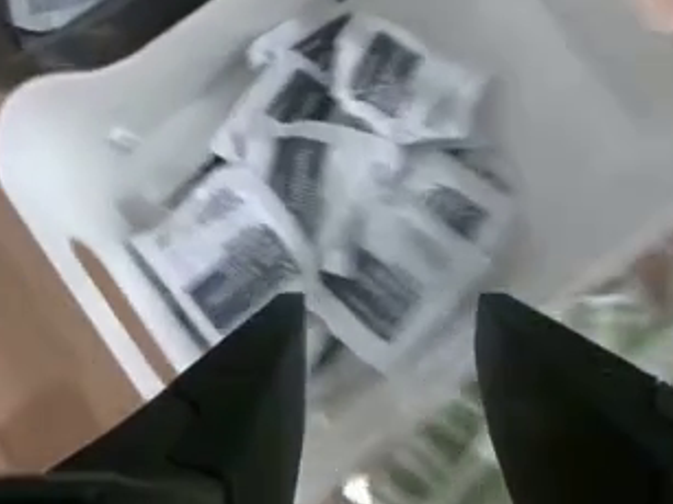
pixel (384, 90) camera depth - 10 inches
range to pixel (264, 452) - 3 inches
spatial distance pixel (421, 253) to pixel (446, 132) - 2 inches
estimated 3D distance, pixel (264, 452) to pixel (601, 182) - 9 inches
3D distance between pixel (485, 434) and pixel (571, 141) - 4 inches
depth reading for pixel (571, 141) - 10 inches
